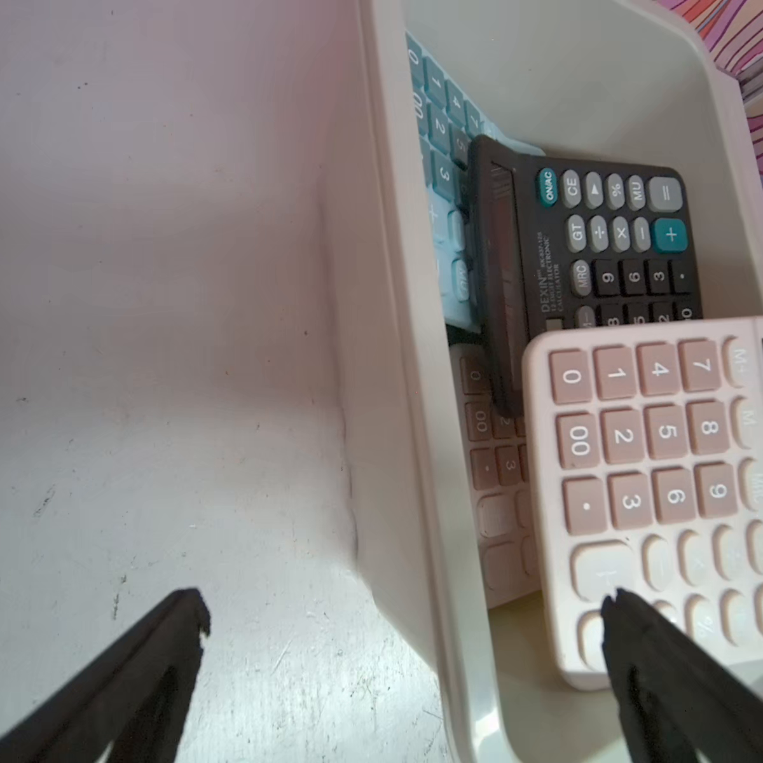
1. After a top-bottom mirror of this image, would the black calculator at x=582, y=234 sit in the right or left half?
right
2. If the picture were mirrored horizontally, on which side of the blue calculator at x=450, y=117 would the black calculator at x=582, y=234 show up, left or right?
left
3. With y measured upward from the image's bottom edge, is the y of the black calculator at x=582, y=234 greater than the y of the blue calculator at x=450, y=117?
no
